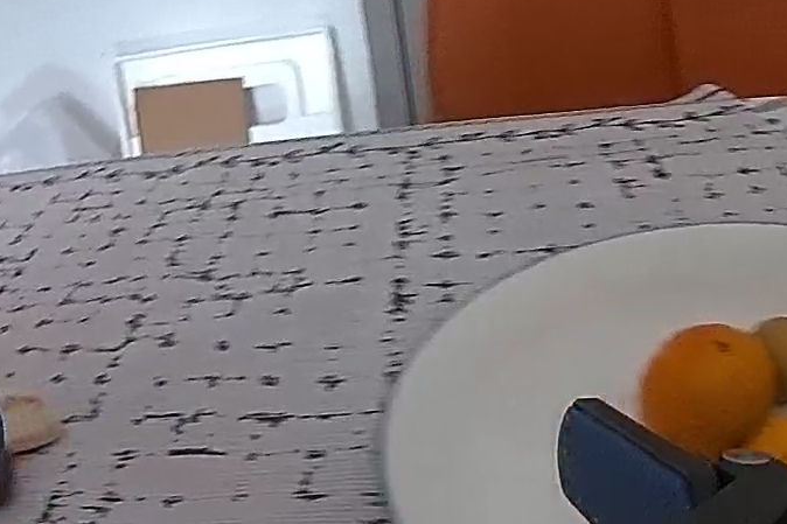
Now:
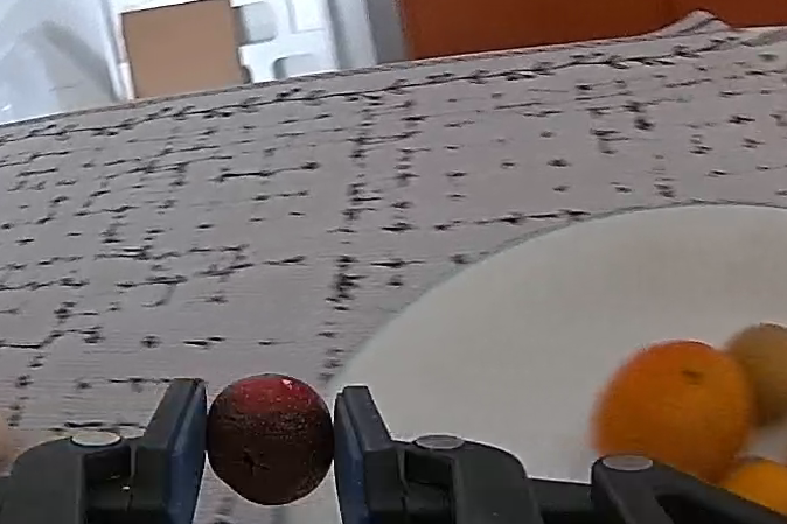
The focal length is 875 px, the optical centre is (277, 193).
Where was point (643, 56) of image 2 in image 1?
[657, 120]
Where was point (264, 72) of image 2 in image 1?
hidden
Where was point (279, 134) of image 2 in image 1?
[326, 180]
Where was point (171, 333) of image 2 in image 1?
[240, 339]
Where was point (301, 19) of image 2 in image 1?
[311, 102]
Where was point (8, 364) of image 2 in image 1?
[85, 365]
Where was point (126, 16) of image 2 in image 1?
[140, 92]
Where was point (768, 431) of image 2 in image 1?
[786, 404]
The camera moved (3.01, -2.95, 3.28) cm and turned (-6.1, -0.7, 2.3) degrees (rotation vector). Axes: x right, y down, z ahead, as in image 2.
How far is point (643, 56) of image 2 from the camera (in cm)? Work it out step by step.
Same point in image 1: (657, 120)
Lens distortion: too large to triangulate
Depth ≈ 43.3 cm
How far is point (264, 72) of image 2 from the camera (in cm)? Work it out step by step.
Same point in image 1: hidden, so can't triangulate
Depth ≈ 178.3 cm
